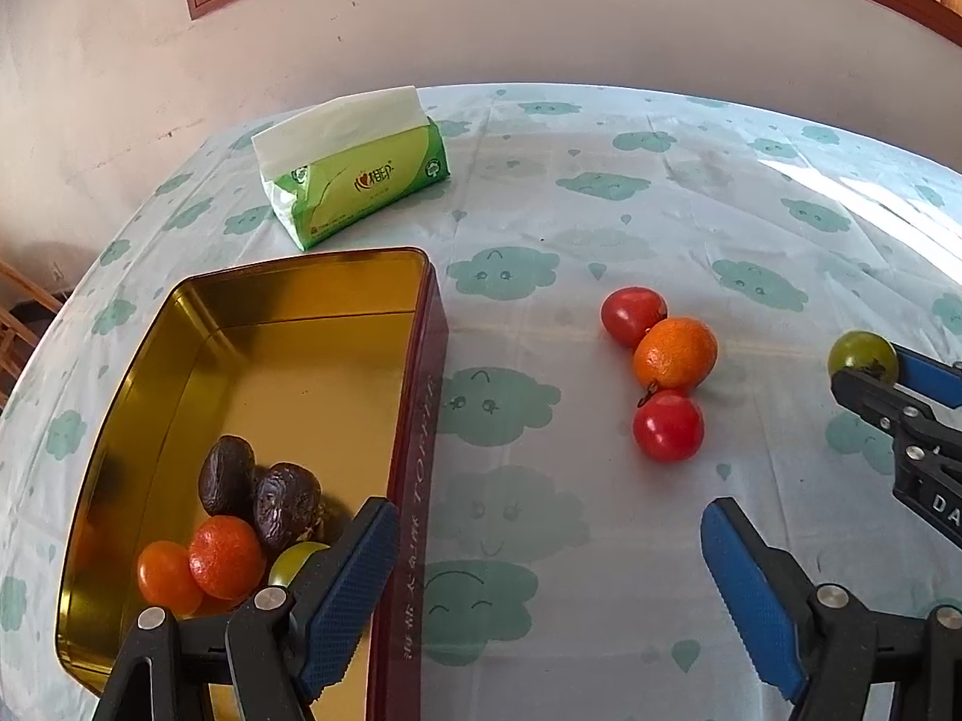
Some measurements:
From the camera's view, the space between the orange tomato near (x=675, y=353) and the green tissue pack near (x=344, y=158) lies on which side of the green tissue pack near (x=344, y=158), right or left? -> right
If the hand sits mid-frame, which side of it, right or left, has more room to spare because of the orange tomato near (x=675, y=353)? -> left
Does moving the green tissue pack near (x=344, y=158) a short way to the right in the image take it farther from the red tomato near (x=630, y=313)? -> no
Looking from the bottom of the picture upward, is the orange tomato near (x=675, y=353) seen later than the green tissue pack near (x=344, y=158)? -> no
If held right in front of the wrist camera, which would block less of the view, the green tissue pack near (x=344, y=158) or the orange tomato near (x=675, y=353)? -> the orange tomato
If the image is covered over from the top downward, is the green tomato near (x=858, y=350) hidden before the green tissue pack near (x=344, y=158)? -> no
